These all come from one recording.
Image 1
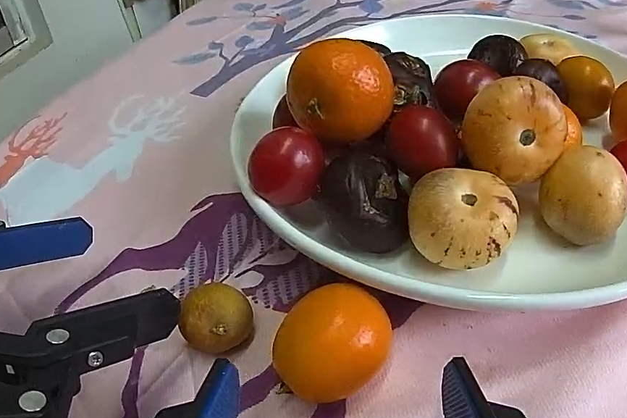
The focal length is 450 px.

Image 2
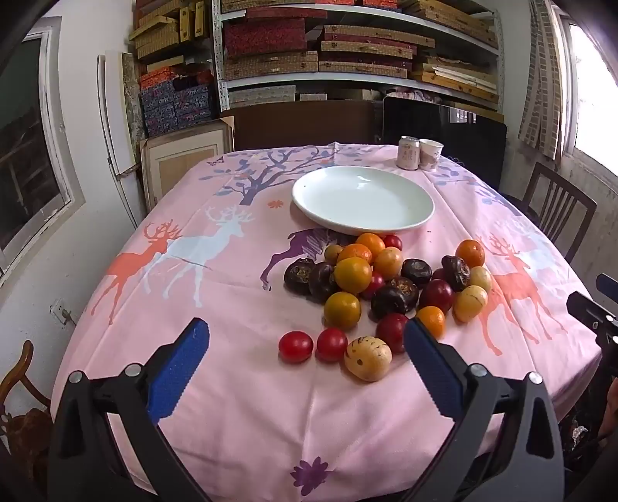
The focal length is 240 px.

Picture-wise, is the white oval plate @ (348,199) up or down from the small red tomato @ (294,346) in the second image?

up

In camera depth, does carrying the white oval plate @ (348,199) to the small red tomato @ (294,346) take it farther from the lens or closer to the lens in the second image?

closer

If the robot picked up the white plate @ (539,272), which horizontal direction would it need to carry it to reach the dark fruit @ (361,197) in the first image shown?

left

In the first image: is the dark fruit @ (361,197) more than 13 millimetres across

yes

